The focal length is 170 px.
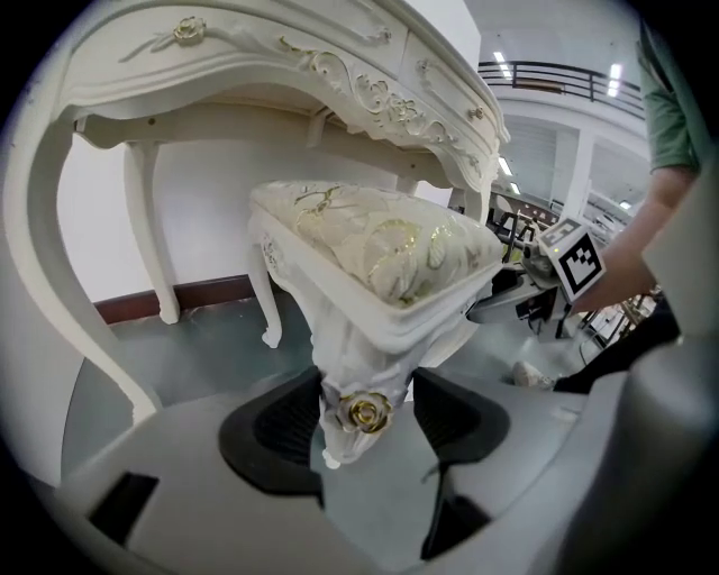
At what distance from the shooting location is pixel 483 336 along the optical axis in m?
0.629

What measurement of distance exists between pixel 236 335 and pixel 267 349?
12.4 cm

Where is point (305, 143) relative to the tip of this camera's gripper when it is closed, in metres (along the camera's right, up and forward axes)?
(-0.173, 0.478, 0.288)

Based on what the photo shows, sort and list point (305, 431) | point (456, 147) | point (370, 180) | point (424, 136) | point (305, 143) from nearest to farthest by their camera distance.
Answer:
1. point (305, 431)
2. point (424, 136)
3. point (456, 147)
4. point (305, 143)
5. point (370, 180)

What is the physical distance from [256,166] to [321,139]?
0.201 m

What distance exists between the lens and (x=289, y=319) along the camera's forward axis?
1.856 ft

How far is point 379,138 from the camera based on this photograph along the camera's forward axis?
20.4 cm

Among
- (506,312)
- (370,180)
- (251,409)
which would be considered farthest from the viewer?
(370,180)

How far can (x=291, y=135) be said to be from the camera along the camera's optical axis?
1.184 ft

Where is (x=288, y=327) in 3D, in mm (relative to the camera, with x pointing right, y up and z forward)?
(-245, -136, 538)

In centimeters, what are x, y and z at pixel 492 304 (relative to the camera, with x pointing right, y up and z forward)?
(16.4, -2.2, 18.0)

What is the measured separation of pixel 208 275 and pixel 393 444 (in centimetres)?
75.1

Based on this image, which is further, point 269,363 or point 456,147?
point 269,363

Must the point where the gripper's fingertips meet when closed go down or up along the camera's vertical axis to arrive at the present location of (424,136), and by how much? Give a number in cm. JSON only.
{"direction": "up", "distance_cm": 29.6}

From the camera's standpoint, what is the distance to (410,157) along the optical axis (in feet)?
1.811

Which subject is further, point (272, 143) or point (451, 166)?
point (272, 143)

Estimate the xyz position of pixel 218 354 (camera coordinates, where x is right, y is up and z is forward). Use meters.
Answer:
(-0.419, -0.198, 0.394)

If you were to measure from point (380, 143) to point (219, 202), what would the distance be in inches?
21.09

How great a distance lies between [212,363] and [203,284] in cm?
28.1

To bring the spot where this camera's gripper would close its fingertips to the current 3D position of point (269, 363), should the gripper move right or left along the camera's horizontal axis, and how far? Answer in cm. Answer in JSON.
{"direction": "left", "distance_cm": 26.9}

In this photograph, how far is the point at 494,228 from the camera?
1.165 meters

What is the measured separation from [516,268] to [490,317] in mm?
94

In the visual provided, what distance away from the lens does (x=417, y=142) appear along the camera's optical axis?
0.719 feet

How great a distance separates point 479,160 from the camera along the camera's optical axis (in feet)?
0.950

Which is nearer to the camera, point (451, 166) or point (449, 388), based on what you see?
point (449, 388)

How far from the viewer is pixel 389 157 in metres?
0.525

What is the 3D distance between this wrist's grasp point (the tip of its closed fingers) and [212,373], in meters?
0.508
